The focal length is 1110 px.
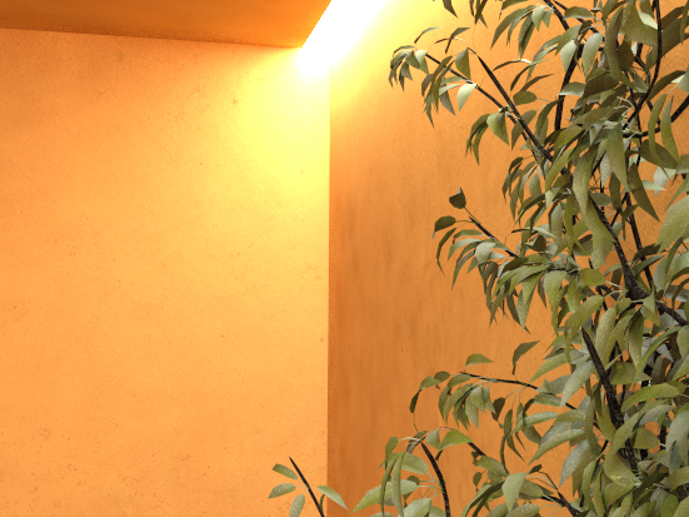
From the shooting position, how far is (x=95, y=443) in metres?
4.60

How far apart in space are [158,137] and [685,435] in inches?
156

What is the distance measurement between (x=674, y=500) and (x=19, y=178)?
13.1 feet

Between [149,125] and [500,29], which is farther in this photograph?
[149,125]

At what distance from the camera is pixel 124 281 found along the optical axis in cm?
466

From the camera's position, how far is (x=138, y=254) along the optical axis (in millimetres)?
4680

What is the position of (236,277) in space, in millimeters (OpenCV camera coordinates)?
(-457, 82, 4754)

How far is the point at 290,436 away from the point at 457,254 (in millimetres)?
2046

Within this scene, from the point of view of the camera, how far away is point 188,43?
4.77 metres

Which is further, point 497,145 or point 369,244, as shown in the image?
point 369,244

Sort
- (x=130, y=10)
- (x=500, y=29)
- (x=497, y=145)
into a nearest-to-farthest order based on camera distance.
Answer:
1. (x=500, y=29)
2. (x=497, y=145)
3. (x=130, y=10)

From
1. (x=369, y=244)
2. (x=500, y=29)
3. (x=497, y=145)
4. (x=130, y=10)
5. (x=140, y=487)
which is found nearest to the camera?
(x=500, y=29)

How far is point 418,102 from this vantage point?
11.1 ft

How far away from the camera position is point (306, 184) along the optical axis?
15.9ft

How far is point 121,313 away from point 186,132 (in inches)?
31.9

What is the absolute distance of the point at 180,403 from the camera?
4.68 meters

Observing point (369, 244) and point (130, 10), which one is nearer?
point (369, 244)

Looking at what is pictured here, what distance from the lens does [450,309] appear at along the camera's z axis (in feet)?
9.79

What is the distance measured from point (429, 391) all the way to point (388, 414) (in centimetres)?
53

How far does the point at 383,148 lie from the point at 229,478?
1689 mm

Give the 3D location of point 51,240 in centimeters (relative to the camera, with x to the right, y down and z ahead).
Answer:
(-120, -7, 462)

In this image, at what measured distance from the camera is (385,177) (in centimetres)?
379

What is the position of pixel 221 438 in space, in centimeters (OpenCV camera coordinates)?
(-52, 77, 470)
